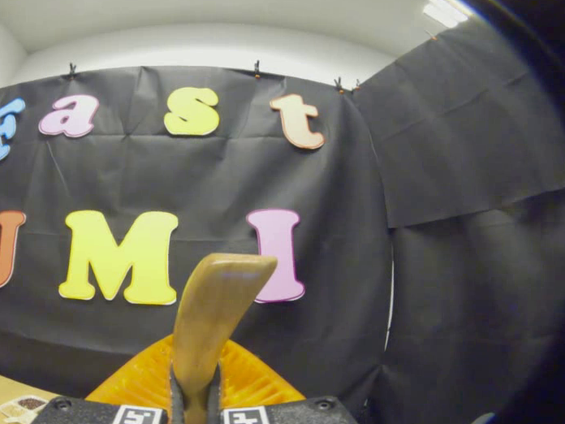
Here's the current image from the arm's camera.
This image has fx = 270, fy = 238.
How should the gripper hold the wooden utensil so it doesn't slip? Grip it firmly around its handle.
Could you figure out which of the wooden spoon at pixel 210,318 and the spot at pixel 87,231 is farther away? spot at pixel 87,231
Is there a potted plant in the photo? No, there isn't.
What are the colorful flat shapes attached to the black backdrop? Cutout letters.
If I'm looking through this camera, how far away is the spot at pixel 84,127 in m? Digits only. 0.688
